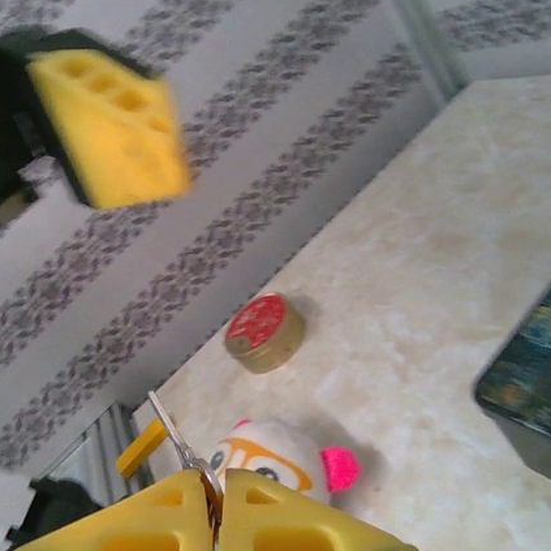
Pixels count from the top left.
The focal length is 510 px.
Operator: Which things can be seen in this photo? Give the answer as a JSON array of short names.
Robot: ["yellow gripper fingers", "round tin with a red top", "white plush toy with pink ears", "dark patterned box-like object", "patterned striped wall", "pale marbled surface"]
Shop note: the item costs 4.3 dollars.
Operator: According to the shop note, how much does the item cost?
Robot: 4.3 dollars
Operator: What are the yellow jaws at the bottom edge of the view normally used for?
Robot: They are used for gripping and picking up objects.
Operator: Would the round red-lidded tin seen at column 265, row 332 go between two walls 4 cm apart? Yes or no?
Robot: No.
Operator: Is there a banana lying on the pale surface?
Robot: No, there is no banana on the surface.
